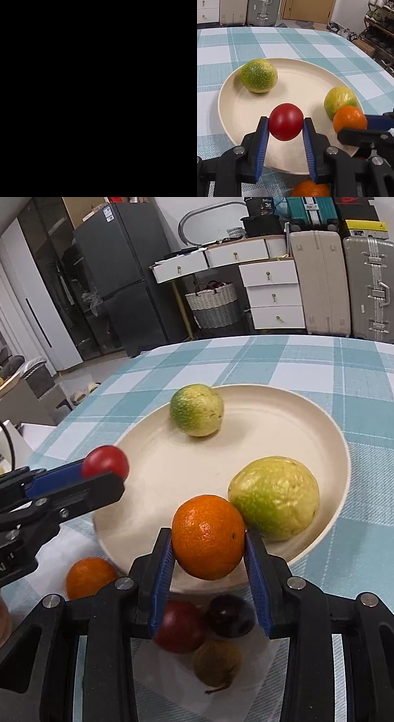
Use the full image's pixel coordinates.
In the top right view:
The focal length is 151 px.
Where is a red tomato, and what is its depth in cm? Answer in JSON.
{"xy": [286, 121], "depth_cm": 11.1}
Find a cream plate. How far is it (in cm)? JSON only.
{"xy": [246, 105], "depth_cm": 24.0}
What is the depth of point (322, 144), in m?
0.084
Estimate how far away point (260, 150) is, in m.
0.081
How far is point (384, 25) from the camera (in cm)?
161.9
